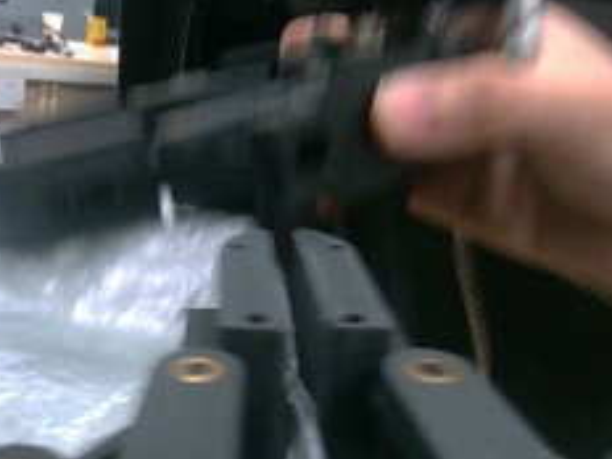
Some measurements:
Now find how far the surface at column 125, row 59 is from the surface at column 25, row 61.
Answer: Roughly 0.3 m in a straight line.
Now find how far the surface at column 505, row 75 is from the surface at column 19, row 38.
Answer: Roughly 1.8 m in a straight line.
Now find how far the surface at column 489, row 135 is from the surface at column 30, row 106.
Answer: Roughly 1.6 m in a straight line.
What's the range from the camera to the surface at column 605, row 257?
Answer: It's roughly 0.2 m from the lens.
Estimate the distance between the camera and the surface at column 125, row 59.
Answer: That's 1.4 m.
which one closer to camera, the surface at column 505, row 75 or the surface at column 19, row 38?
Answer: That would be the surface at column 505, row 75.
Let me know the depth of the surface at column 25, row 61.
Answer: Depth: 1.5 m.
